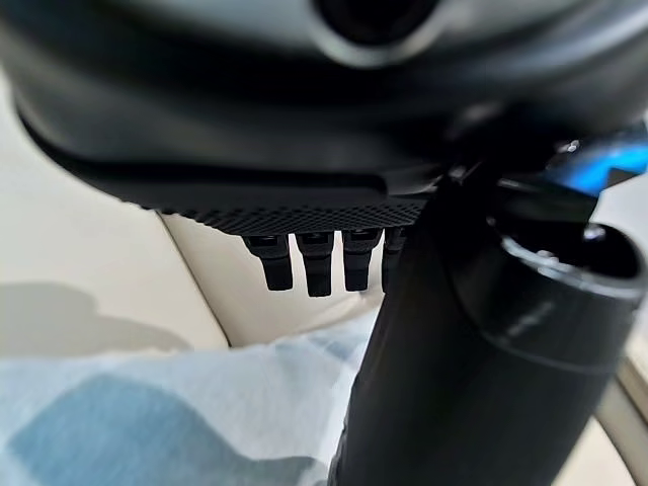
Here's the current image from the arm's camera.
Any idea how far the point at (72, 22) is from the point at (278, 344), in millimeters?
~178mm

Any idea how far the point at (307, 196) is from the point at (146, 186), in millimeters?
~34mm

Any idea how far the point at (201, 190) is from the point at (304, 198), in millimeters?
~22mm

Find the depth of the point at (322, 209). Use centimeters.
~7.7cm

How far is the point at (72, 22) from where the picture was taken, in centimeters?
~4.1cm

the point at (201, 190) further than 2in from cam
yep

